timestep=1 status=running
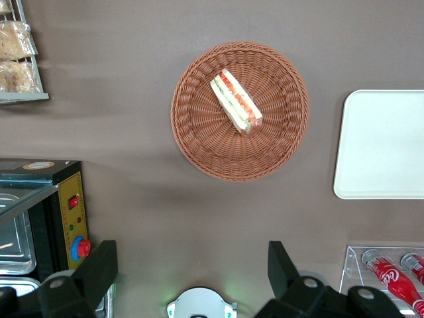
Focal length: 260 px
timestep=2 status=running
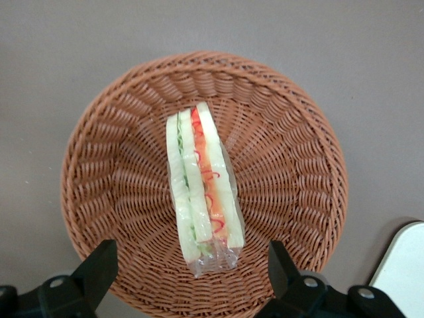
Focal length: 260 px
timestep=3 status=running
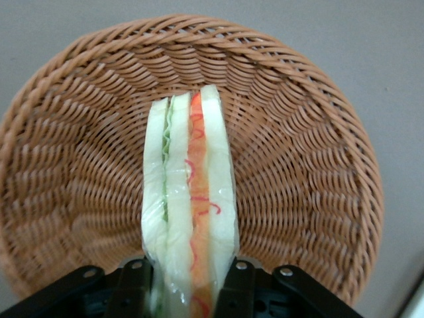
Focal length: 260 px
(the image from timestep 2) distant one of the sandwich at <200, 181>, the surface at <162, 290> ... the surface at <162, 290>
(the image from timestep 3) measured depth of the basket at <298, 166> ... 219 millimetres
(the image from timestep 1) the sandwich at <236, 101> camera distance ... 502 millimetres
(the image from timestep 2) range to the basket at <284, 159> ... 294 millimetres
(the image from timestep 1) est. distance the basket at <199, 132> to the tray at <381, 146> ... 439 millimetres
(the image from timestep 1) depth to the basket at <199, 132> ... 601 millimetres
